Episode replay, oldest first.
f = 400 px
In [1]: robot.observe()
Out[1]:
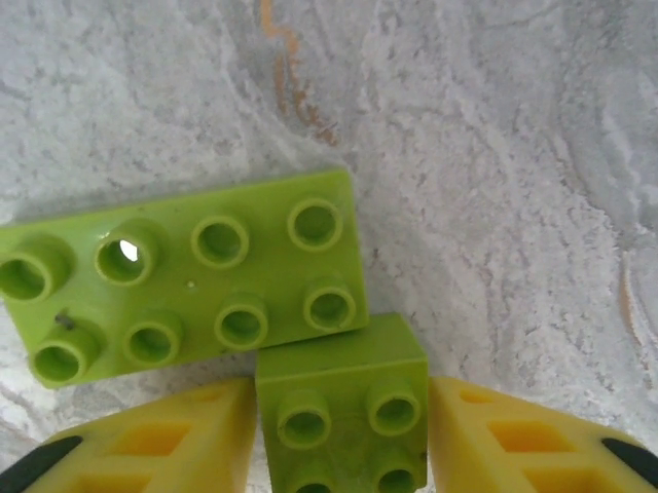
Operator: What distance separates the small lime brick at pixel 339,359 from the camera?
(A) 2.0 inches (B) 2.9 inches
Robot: (B)
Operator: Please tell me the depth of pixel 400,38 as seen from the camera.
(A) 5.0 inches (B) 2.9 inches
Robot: (B)
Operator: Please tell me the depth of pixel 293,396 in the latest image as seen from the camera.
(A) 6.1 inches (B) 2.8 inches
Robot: (B)
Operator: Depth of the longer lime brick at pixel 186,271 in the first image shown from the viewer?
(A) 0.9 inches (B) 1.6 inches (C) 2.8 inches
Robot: (C)
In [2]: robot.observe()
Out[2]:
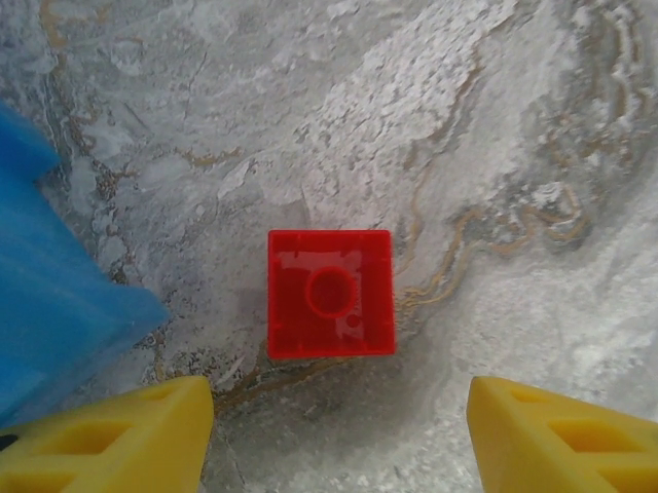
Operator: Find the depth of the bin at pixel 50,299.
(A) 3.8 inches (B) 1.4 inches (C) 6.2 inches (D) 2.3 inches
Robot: (D)
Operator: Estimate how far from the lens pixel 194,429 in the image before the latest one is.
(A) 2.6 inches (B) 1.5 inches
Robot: (A)
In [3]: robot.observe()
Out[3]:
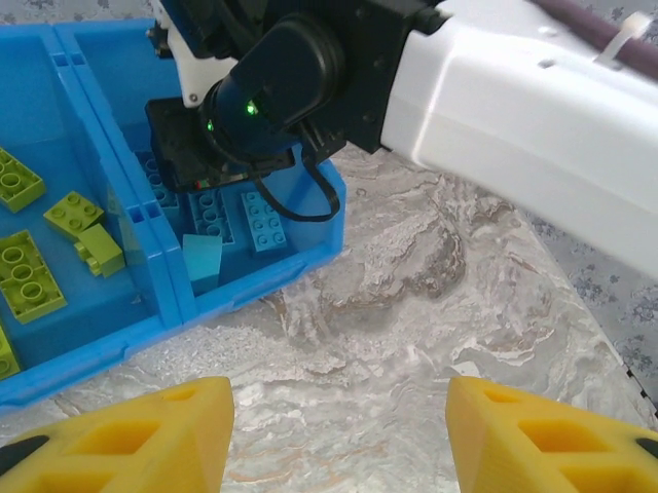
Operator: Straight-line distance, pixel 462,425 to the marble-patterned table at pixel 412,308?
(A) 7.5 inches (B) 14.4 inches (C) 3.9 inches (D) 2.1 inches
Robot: (B)
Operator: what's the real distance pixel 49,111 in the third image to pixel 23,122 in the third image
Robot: 0.9 inches
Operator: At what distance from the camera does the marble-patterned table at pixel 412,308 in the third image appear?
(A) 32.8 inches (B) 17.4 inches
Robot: (B)
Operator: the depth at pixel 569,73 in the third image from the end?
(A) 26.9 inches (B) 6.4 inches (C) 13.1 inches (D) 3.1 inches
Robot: (D)
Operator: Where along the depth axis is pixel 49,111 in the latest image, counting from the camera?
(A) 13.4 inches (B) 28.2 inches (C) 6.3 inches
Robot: (A)
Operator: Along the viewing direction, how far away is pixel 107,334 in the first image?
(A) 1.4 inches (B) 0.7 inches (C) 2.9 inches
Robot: (C)
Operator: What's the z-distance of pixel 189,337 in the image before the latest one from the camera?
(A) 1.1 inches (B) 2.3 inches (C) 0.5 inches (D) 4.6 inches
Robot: (D)
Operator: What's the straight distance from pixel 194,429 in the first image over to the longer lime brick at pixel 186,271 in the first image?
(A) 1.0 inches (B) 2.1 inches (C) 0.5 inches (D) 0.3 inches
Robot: (A)
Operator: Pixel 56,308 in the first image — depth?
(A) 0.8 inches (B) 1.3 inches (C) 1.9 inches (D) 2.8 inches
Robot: (D)
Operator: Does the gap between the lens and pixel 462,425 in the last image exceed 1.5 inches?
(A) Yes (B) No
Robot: (A)
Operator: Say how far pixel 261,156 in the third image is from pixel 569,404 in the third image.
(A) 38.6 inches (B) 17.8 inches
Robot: (B)
